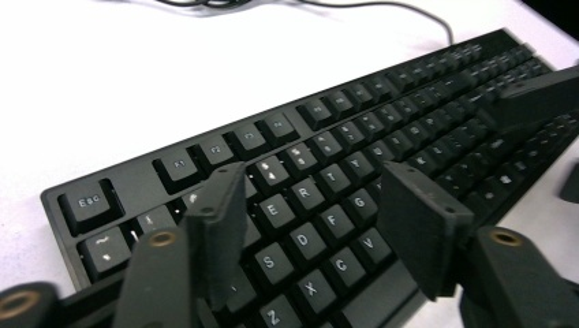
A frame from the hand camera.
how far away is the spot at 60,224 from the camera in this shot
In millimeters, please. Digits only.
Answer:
115
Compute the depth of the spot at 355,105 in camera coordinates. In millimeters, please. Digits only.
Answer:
192
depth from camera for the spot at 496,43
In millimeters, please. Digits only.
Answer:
298
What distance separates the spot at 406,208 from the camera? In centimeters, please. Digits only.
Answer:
8.7
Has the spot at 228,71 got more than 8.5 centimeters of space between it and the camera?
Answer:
Yes
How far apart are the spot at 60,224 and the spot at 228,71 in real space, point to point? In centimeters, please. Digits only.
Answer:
13.6
